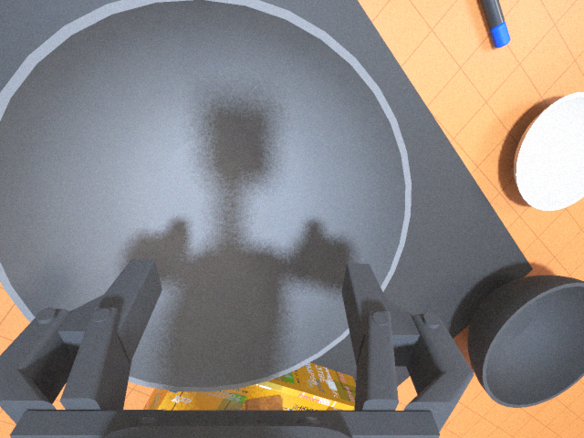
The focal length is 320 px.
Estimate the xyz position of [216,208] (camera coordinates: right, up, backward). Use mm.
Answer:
(-45, 6, -193)

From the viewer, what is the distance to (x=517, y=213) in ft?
0.81

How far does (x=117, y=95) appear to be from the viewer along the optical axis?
0.468 ft

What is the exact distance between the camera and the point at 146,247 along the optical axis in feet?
0.61

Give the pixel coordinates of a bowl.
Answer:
(201, 182)

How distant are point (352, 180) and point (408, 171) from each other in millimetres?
36

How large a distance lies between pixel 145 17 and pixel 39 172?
0.253 feet

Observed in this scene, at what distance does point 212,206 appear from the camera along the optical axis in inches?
7.58

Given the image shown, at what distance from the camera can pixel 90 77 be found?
0.13 meters

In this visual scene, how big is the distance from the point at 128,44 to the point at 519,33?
0.734 feet

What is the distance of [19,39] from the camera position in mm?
152

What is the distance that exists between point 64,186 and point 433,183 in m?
0.22

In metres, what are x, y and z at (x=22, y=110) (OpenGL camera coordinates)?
(-0.094, 0.038, -0.113)

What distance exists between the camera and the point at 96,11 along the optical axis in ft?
0.34

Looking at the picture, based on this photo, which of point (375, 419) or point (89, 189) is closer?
point (375, 419)

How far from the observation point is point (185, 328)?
0.18 metres

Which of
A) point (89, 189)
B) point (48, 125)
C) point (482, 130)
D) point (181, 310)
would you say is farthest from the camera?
point (482, 130)

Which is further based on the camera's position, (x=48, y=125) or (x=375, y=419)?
(x=48, y=125)
